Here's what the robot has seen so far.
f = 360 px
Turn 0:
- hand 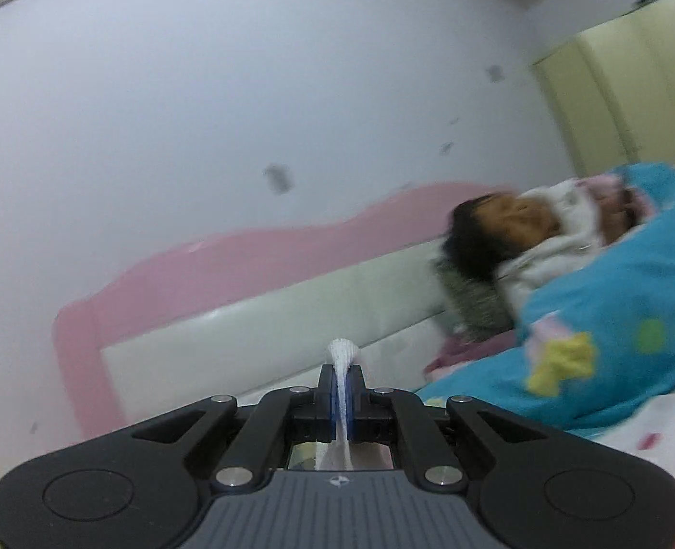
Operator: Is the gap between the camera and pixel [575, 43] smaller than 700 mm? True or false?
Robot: False.
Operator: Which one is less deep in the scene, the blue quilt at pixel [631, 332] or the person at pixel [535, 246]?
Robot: The blue quilt.
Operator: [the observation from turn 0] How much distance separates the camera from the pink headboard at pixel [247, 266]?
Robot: Approx. 772 mm.
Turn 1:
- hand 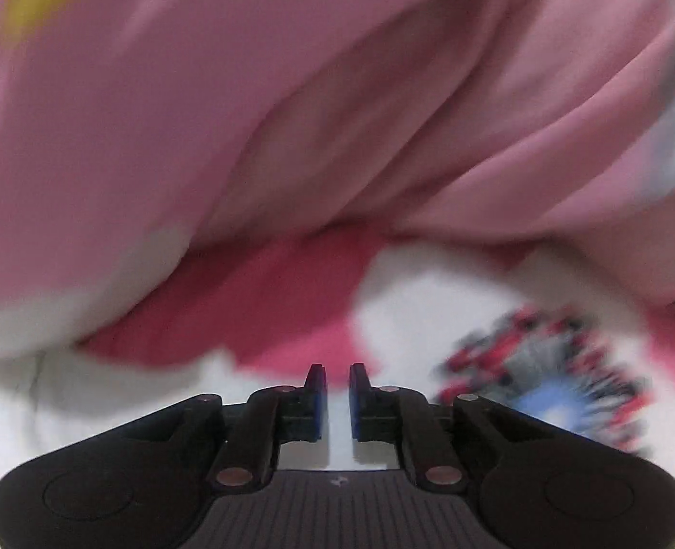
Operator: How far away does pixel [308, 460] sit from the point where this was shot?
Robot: Approx. 145 mm.
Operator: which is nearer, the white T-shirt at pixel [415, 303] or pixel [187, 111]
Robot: Pixel [187, 111].
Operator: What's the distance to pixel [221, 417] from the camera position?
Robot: Approx. 79 mm.
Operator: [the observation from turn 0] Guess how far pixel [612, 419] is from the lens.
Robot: Approx. 292 mm.
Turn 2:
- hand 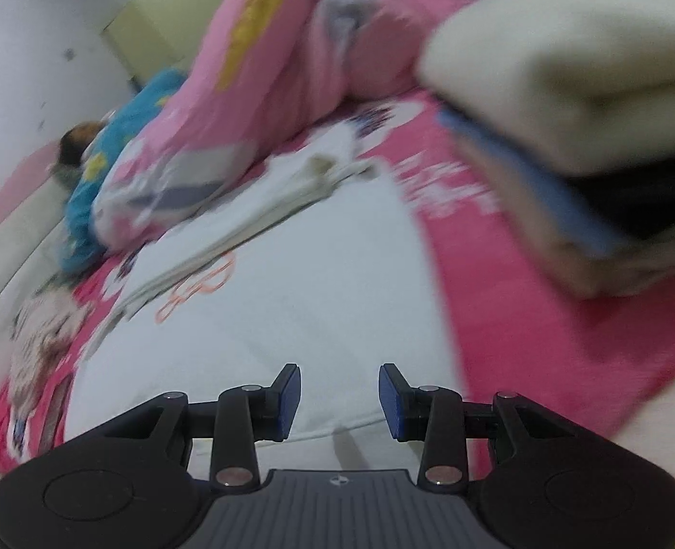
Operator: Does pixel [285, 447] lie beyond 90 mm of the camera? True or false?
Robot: True.
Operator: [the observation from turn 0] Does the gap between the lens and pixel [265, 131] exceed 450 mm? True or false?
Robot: True.
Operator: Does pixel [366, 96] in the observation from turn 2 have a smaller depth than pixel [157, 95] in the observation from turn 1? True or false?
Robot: False.
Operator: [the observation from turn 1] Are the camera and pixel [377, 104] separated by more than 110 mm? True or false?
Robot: True.
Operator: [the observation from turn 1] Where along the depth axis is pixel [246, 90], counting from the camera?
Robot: Approx. 102 mm.
